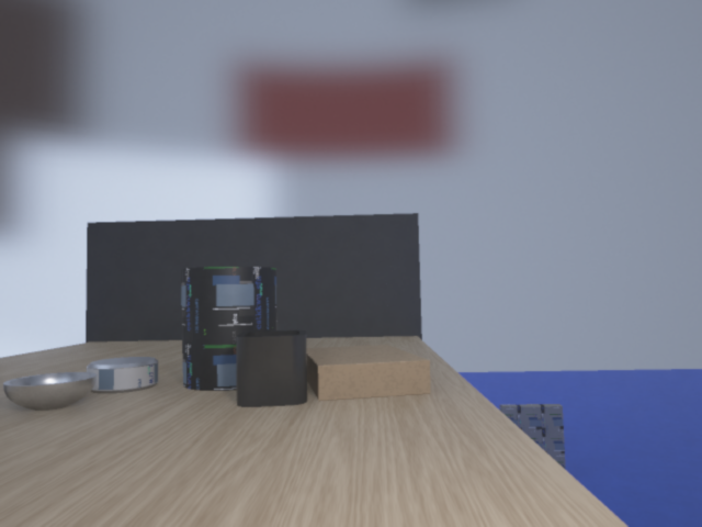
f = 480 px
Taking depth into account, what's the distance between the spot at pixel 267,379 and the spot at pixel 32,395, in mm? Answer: 234
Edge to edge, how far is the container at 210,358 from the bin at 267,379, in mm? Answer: 21
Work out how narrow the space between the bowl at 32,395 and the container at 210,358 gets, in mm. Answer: 103
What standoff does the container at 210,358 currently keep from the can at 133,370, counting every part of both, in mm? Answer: 32
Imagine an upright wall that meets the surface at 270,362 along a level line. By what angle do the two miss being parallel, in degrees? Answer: 0
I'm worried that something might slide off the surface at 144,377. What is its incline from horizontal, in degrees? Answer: 90
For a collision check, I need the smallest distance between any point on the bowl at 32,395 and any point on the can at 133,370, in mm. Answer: 24
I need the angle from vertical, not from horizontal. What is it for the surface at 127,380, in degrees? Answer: 0
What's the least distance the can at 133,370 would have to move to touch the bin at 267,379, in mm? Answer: 137
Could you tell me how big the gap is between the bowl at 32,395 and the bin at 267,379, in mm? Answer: 158
